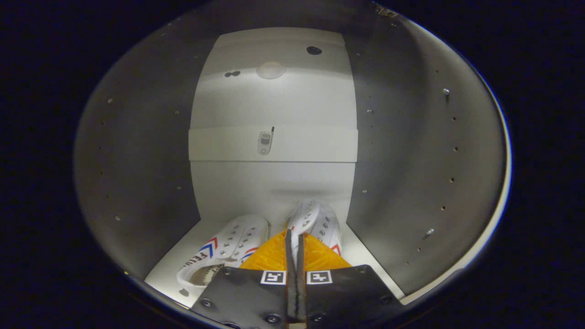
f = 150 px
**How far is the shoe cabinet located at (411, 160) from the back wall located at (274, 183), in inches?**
Around 9.1 inches.

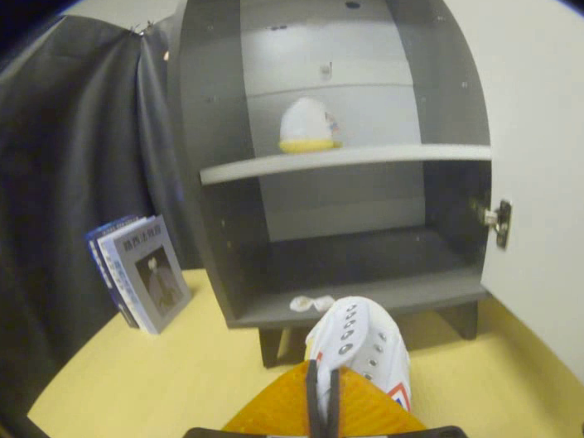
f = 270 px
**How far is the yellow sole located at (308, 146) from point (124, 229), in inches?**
Around 16.3 inches.

